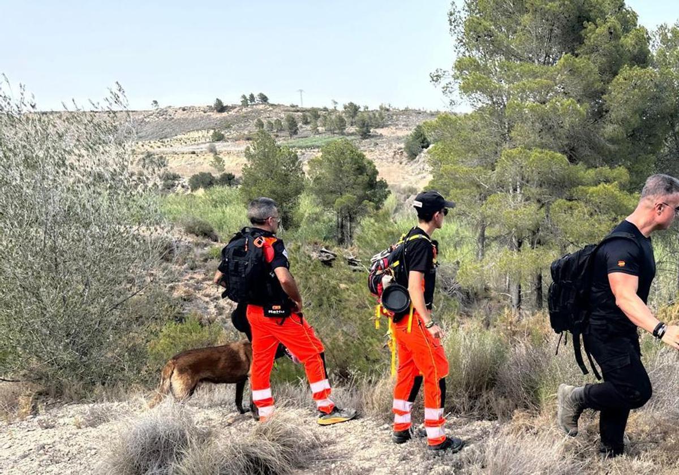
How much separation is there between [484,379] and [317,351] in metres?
1.49

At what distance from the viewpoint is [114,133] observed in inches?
293

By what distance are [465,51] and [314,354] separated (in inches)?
482

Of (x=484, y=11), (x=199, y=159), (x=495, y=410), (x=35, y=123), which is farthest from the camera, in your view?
(x=199, y=159)

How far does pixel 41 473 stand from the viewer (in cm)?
350

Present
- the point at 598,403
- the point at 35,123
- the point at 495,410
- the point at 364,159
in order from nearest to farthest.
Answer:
the point at 598,403 < the point at 495,410 < the point at 35,123 < the point at 364,159

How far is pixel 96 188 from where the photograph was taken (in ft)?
23.3

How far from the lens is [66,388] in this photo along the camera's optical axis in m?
6.12

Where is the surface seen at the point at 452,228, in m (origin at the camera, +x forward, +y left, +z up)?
(22.73, -5.05, 0.39)

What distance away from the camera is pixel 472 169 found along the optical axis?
42.5 ft

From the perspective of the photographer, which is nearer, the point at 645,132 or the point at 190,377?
the point at 190,377

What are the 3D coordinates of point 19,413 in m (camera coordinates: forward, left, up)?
(5.12, 3.23, -1.78)

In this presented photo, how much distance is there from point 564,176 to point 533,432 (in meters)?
9.30

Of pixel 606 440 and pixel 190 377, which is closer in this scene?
pixel 606 440

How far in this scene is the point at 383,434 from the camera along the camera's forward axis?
12.4ft

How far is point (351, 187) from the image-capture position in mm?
23859

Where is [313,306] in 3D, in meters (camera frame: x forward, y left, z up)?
(7.38, 0.37, -1.00)

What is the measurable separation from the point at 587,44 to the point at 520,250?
16.5ft

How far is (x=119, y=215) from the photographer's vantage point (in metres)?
7.23

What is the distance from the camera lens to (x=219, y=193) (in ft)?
104

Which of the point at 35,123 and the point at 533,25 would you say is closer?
the point at 35,123

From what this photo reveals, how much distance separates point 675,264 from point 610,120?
447 cm

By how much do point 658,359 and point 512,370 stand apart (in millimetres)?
1159
